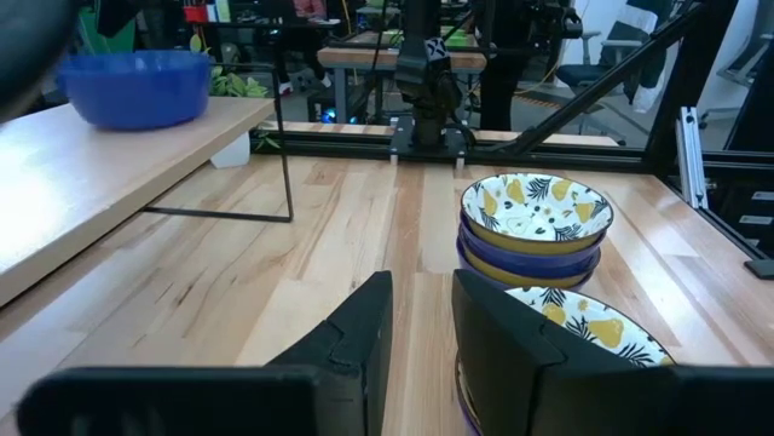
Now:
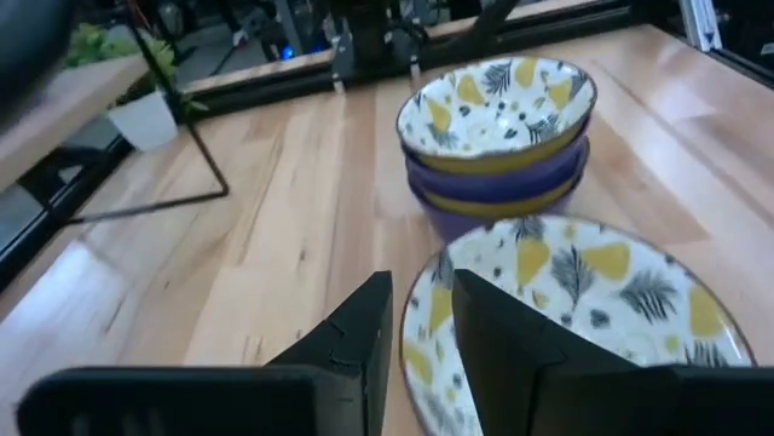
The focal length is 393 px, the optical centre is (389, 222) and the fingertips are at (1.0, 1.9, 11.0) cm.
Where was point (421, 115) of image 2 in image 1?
[477, 200]
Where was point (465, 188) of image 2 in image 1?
[505, 259]
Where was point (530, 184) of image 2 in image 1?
[554, 269]
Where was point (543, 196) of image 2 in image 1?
[561, 281]
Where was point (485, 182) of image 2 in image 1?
[522, 258]
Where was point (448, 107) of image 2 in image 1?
[496, 199]
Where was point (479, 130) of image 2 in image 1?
[516, 222]
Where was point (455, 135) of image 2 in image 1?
[497, 221]
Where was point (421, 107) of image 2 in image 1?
[478, 193]
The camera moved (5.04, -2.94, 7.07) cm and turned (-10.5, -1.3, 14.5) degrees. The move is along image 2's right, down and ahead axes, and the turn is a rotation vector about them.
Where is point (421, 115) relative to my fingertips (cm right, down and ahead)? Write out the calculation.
In image 1: (477, 200)
Lens distortion: small
With the camera's turn undone = (477, 200) rotated by (10.5, 1.3, -14.5) degrees = (471, 103)
Shift in x = 471 - 421 = 50 px
Pixels from centre = 471 - 389 = 82 px
Depth = (focal length · move right - pixels from centre · move ahead) / shift = (393 · 5.04 - 82 · 7.07) / 50 = (1980.72 - 579.74) / 50 = 1400.98 / 50 = 28.0 cm
Right of the camera = (x - centre x) · depth / focal length = (421 - 389) · 28.0 / 393 = 2.3 cm
Down from the camera = (y - centre y) · depth / focal length = (115 - 222) · 28.0 / 393 = -7.6 cm
From the fingertips = (right, down, depth) - fingertips = (2.3, -7.6, 28.0) - (1.0, 1.9, 11.0) = (1.3, -9.5, 17.0) cm
Between the fingers? no
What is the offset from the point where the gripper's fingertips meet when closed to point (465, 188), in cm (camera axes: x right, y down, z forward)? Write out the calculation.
In image 1: (505, 259)
Lens distortion: small
With the camera's turn undone = (505, 259) rotated by (10.5, 1.3, -14.5) degrees = (512, 156)
Shift in x = 512 - 465 = 47 px
Pixels from centre = 512 - 389 = 123 px
Depth = (focal length · move right - pixels from centre · move ahead) / shift = (393 · 5.04 - 123 · 7.07) / 47 = (1980.72 - 869.61) / 47 = 1111.11 / 47 = 23.6 cm
Right of the camera = (x - centre x) · depth / focal length = (465 - 389) · 23.6 / 393 = 4.6 cm
Down from the camera = (y - centre y) · depth / focal length = (188 - 222) · 23.6 / 393 = -2.0 cm
From the fingertips = (right, down, depth) - fingertips = (4.6, -2.0, 23.6) - (1.0, 1.9, 11.0) = (3.6, -3.9, 12.6) cm
Between the fingers? no
